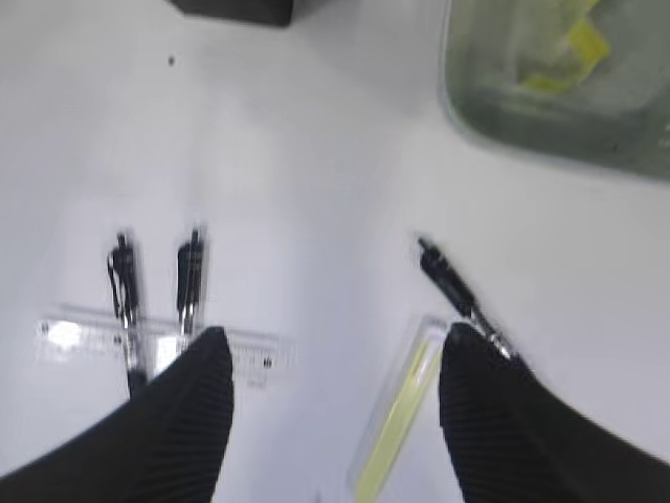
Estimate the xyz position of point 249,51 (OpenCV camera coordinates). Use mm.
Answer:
(-56, -115, 332)

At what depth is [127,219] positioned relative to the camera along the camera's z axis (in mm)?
345

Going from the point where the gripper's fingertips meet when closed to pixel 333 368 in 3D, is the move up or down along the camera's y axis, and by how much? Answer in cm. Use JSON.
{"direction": "down", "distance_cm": 6.4}

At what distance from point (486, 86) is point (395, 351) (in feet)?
0.573

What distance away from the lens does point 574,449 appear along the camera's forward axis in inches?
2.77

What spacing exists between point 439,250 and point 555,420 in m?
0.242

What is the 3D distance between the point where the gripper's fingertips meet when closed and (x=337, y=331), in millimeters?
216

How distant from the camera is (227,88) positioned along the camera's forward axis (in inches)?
13.15

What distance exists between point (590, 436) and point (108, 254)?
0.334 m

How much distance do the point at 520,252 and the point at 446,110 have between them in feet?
0.323

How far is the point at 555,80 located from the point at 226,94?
0.669 ft

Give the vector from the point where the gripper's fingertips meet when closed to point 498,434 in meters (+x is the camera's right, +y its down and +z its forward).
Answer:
(0.027, 0.007, -0.038)

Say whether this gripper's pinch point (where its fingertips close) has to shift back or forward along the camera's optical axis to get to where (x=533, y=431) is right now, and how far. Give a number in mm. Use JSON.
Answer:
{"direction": "back", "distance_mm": 46}

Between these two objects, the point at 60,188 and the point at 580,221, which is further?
the point at 60,188

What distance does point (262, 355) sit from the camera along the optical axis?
0.330 metres

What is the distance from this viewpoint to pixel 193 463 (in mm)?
91

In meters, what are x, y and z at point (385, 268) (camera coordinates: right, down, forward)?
(0.031, 0.024, 0.328)

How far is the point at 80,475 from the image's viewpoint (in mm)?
65

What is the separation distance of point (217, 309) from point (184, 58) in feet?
0.544

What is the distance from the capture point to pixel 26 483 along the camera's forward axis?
63 mm

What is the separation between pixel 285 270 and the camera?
13.18 inches

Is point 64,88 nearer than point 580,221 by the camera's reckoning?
No

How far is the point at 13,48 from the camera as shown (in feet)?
1.151

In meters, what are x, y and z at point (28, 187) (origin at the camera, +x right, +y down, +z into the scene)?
(-0.209, -0.030, 0.352)

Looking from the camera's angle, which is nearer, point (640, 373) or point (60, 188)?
point (640, 373)
